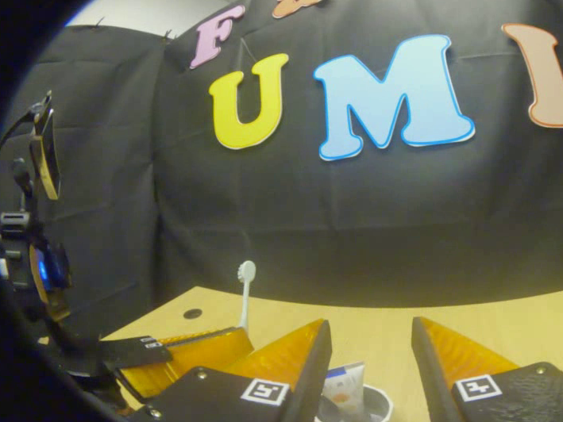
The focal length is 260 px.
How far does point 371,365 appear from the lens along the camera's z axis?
0.298 m

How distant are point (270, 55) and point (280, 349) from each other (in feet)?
2.612

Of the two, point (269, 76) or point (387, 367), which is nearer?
point (387, 367)

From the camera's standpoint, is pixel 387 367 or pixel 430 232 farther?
pixel 430 232

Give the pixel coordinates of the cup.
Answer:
(360, 418)

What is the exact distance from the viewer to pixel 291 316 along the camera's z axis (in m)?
0.499

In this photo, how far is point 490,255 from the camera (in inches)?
14.52

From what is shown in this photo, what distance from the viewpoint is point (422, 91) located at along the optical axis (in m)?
0.400

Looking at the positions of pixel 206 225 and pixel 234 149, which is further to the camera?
pixel 206 225

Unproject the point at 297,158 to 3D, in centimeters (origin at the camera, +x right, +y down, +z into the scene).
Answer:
(3.4, -14.3, 60.4)

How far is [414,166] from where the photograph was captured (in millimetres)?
439

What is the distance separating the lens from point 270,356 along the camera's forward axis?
0.102 metres

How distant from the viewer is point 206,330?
485mm

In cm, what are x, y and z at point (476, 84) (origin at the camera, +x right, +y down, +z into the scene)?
(35.2, -29.5, 32.9)

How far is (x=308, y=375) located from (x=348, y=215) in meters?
0.483

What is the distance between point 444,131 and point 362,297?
458mm

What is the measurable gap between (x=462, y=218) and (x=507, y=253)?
13.3cm

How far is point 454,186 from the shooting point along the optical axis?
0.396m

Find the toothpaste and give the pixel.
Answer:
(348,389)

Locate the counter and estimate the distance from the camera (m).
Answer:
(536, 331), 0.201 m
